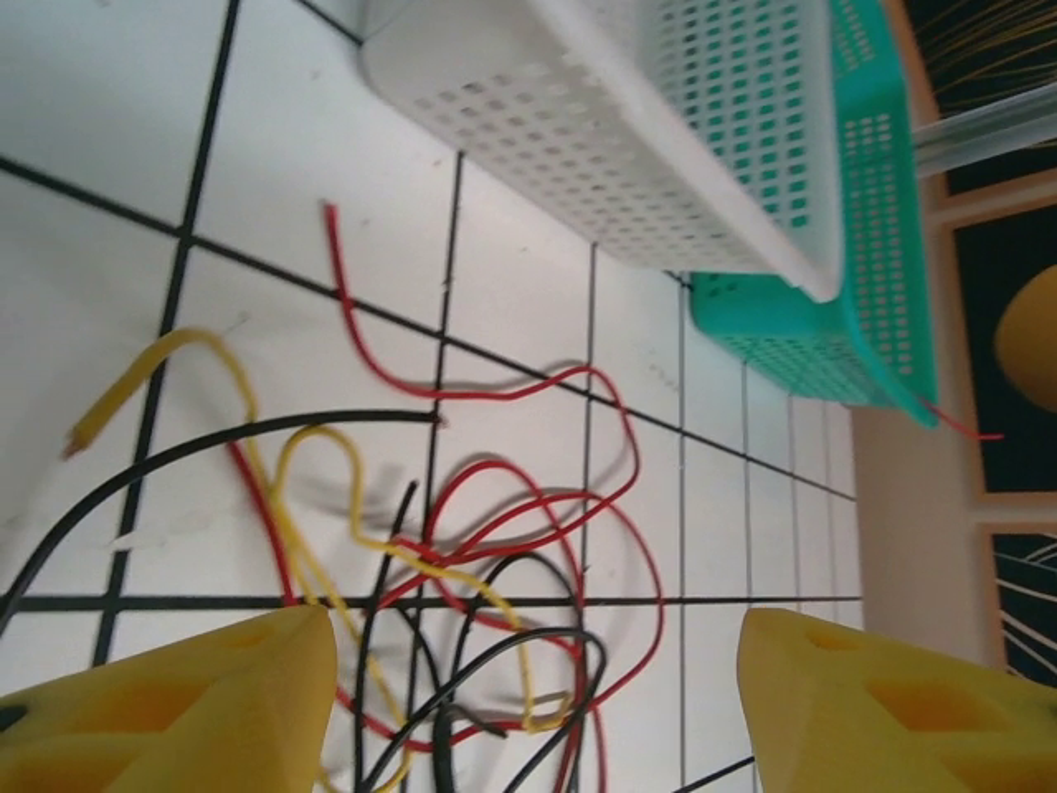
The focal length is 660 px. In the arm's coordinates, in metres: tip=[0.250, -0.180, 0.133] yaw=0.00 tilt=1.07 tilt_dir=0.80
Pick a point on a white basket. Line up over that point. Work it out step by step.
White basket: pixel (537, 86)
Going straight down, the gripper lands at: (163, 595)
Gap right in the image ≈ 0.062 m
Gap up in the image ≈ 0.153 m
Image right, in the arm's axes = (cos(yaw), sin(yaw)) = (cos(0.00), sin(0.00)) = (1.000, 0.000)
Image up, in the arm's axes = (-sin(yaw), cos(yaw)) = (0.000, 1.000)
Move = gap right × image right + gap up × image up = 0.062 × (1.000, 0.000) + 0.153 × (0.000, 1.000) = (0.062, 0.153) m
Goal = tip + move = (0.250, -0.180) + (0.062, 0.153) = (0.312, -0.027) m
Distance to move = √(0.062² + 0.153²) = 0.165 m
Lined up before moving (within 0.02 m)? 0.165 ≥ 0.02, so no
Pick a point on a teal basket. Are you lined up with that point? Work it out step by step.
Teal basket: pixel (856, 347)
Going straight down, the gripper lands at: (163, 595)
Gap right in the image ≈ 0.294 m
Gap up in the image ≈ 0.116 m
Image right, in the arm's axes = (cos(yaw), sin(yaw)) = (cos(0.00), sin(0.00)) = (1.000, 0.000)
Image up, in the arm's axes = (-sin(yaw), cos(yaw)) = (0.000, 1.000)
Move = gap right × image right + gap up × image up = 0.294 × (1.000, 0.000) + 0.116 × (0.000, 1.000) = (0.294, 0.116) m
Goal = tip + move = (0.250, -0.180) + (0.294, 0.116) = (0.544, -0.064) m
Distance to move = √(0.294² + 0.116²) = 0.316 m
Lined up (within 0.02 m)? 0.316 ≥ 0.02, so no
